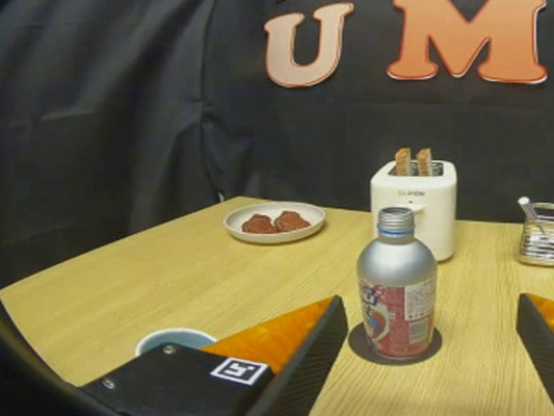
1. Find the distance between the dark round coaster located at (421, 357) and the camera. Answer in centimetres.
29.0cm.
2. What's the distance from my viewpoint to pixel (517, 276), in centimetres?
38.9cm.
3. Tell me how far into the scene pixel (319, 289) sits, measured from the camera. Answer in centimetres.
47.0cm.
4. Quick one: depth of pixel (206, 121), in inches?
44.8in.
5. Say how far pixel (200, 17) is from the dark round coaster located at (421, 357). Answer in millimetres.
1296mm.
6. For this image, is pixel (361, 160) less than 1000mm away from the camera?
Yes.
